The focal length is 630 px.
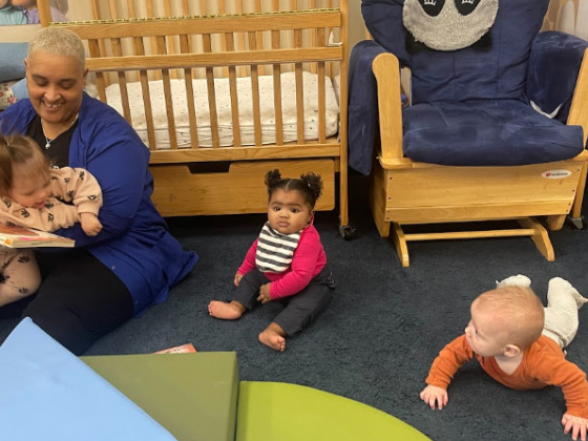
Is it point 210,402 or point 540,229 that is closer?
point 210,402

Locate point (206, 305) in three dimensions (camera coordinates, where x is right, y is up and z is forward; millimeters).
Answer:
(-291, -280, 2089)

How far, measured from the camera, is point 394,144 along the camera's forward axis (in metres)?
2.24

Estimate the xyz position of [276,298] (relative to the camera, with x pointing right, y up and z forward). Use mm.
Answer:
(-55, -248, 2012)

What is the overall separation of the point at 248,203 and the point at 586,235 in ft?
4.28

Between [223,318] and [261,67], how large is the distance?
1.66m

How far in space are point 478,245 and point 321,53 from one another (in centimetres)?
94

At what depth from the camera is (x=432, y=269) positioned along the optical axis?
2.30 metres

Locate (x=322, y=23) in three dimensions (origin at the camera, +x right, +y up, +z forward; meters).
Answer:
(0.10, 0.69, 2.23)

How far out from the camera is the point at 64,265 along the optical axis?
6.16 ft

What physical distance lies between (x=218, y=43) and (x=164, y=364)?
2155 millimetres

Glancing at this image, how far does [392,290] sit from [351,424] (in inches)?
32.0

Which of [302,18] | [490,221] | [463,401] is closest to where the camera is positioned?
[463,401]

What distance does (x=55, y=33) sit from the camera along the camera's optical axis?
1749mm

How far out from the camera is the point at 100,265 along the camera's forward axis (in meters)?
1.88

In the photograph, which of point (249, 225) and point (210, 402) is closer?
point (210, 402)

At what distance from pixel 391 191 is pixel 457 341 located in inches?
29.0

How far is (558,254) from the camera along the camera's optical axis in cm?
238

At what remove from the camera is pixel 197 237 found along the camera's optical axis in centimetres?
257

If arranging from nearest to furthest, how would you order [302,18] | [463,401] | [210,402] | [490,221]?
[210,402] → [463,401] → [302,18] → [490,221]

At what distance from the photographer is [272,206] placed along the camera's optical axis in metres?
1.93

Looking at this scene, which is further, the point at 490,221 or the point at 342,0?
the point at 490,221

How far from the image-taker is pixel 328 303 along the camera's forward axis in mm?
2046
